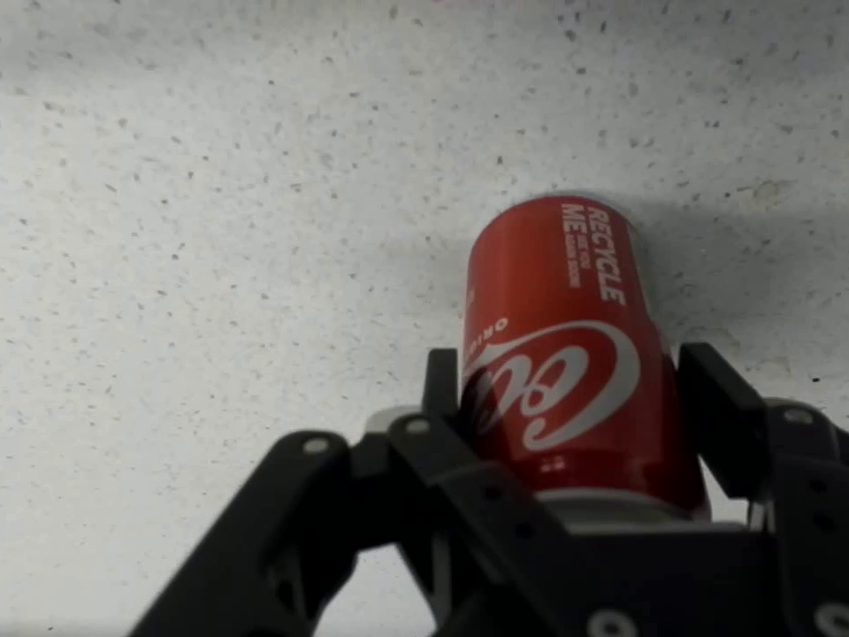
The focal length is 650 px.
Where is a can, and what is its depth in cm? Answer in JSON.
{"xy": [555, 265], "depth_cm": 16.9}
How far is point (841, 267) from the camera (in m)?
0.21
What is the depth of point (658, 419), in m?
0.14
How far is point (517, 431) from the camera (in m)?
0.14
